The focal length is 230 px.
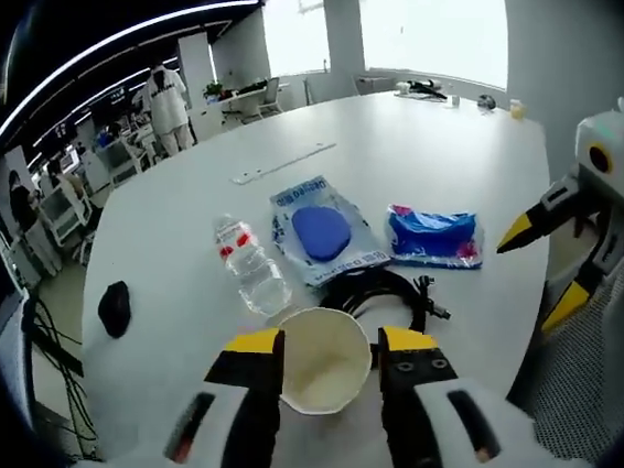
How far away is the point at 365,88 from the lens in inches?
85.27

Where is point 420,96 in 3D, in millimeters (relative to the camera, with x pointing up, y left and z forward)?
(928, -712, 1234)

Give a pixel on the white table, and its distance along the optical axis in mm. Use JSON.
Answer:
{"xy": [413, 140], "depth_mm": 597}

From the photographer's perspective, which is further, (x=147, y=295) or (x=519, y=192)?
(x=519, y=192)

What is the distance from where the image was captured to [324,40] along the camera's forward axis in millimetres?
2554

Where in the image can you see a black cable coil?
[379, 287]

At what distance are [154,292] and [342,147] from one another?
548mm

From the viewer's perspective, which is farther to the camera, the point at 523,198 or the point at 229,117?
the point at 229,117

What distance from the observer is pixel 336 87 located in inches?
113.55

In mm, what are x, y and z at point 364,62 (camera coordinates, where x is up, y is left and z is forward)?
(2199, -622, 2317)

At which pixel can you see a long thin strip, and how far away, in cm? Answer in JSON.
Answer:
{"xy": [283, 163], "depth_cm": 55.3}

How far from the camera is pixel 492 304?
201mm

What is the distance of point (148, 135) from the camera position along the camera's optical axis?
89.17 inches

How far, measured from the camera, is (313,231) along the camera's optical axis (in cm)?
32.6

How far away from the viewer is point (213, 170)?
0.605 metres

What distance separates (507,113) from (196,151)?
1.908m

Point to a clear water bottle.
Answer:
(248, 273)

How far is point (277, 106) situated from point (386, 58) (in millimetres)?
1547

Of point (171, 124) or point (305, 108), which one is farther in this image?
point (171, 124)

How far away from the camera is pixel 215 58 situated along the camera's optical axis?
5.024m

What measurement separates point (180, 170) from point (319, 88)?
3239 millimetres

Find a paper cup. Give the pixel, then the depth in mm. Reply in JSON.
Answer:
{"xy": [325, 369], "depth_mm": 159}

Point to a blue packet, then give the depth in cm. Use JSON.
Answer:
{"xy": [436, 236], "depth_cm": 27.5}
